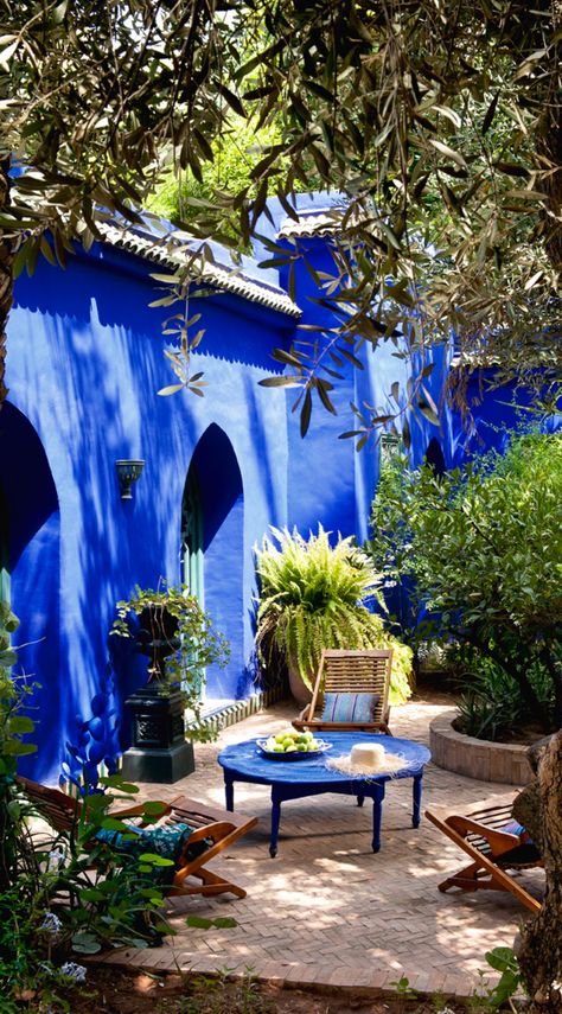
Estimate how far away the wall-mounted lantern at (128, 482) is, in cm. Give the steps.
Endpoints: (129, 459), (129, 500)
True span ≈ 33.2 cm
Span in the image = 500 - 459 = 41 px
Focal length ≈ 1120 px
Depth = focal length * true span / span in the image = 1120 * 33.2 / 41 = 906.9 cm
